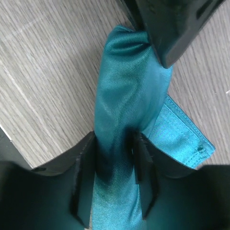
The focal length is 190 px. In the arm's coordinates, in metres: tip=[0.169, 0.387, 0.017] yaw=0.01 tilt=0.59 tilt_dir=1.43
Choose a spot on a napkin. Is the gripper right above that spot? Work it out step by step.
Napkin: at (126, 100)
Spot straight below the gripper: (116, 137)
Offset right in the picture ≈ 0.004 m
Offset up in the picture ≈ 0.035 m
Picture right, in the arm's axes = (cos(yaw), sin(yaw)) = (cos(0.01), sin(0.01)) = (1.000, 0.010)
Picture up, in the arm's axes = (-sin(yaw), cos(yaw)) = (-0.010, 1.000)
Move = offset right · picture right + offset up · picture up = 0.004 · (1.000, 0.010) + 0.035 · (-0.010, 1.000) = (0.004, 0.035) m
New position = tip + move = (0.169, 0.387) + (0.004, 0.035) = (0.173, 0.422) m
Length of the move = √(0.004² + 0.035²) = 0.035 m
Lined up (within 0.02 m)? 0.035 ≥ 0.02, so no
